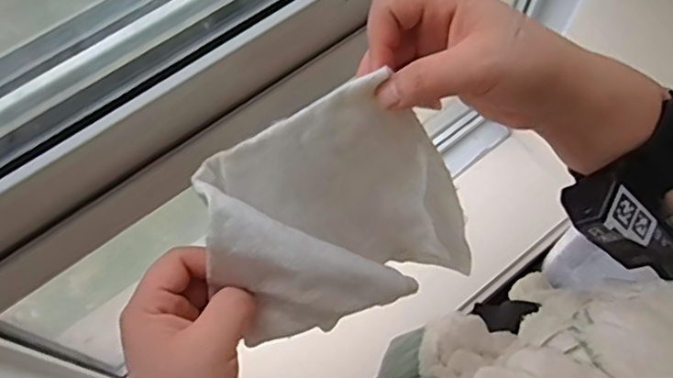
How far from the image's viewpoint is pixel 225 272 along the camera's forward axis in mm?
331

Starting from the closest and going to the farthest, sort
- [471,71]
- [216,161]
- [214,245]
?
[471,71] < [214,245] < [216,161]

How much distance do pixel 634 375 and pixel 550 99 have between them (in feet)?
0.46

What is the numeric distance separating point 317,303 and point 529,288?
0.25m

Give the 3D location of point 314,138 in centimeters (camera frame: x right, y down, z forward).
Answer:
(-1.2, -2.9, 33.4)

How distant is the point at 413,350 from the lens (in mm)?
537

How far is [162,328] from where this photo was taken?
313 millimetres

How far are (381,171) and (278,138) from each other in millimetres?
64

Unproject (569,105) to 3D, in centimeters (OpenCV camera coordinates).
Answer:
(12.4, -4.4, 31.4)

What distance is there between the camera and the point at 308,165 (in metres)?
0.35

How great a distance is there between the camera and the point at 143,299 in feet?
1.05

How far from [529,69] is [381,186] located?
0.11 meters

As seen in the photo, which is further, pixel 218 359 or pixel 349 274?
pixel 349 274

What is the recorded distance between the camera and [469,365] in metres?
0.43

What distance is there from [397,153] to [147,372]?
0.18 metres

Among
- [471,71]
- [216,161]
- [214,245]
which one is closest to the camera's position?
[471,71]

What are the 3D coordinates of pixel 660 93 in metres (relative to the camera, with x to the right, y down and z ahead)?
(0.178, -0.052, 0.325)

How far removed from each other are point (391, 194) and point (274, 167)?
0.07 metres

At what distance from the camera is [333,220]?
0.38m

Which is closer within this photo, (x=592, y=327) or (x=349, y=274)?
(x=592, y=327)

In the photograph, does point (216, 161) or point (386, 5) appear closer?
point (386, 5)

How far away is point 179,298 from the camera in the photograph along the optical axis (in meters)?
0.33

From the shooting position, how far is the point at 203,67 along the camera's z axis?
18.12 inches
